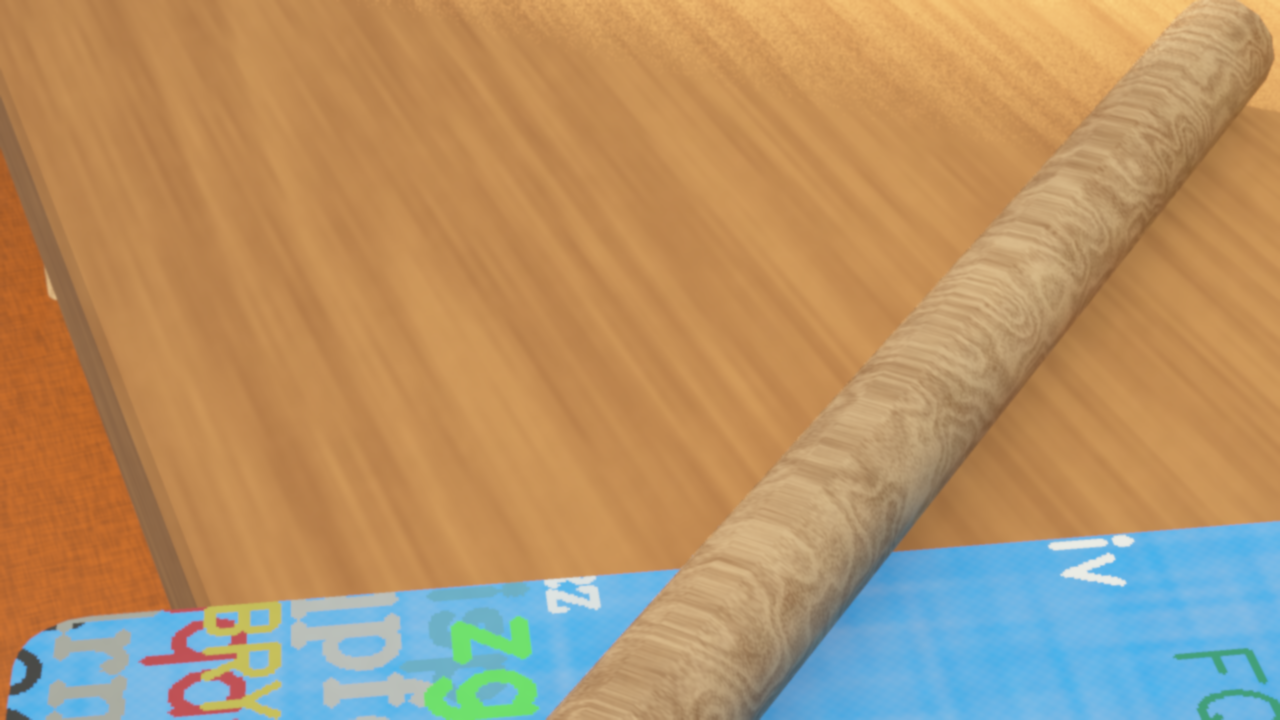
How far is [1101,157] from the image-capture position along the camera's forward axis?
0.512m

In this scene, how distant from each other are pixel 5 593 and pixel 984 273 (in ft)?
4.378

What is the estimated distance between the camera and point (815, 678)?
415mm

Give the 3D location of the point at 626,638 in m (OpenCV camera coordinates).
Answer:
(-0.002, 0.043, 0.388)

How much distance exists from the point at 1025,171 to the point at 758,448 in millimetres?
124

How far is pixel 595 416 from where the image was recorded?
1.580ft

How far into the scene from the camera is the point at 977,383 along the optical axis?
452 mm

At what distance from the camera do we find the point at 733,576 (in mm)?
397

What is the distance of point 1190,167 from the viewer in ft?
1.759

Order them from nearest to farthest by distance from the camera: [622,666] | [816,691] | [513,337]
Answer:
[622,666]
[816,691]
[513,337]

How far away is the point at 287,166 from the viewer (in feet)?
1.860

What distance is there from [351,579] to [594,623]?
0.146 ft

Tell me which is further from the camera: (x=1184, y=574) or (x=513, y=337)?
(x=513, y=337)

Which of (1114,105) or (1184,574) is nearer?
(1184,574)

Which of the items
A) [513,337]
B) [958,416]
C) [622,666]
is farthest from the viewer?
[513,337]

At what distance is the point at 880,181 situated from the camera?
1.831 ft

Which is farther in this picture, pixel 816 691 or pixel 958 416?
pixel 958 416

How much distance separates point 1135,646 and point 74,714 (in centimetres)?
17.4

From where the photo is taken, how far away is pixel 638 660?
1.246 ft

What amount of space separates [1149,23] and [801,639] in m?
0.277

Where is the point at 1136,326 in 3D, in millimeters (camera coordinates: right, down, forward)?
(99, -7, 507)

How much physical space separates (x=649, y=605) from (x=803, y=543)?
1.08 inches

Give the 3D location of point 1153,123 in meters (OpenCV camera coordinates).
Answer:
(0.107, -0.049, 0.527)
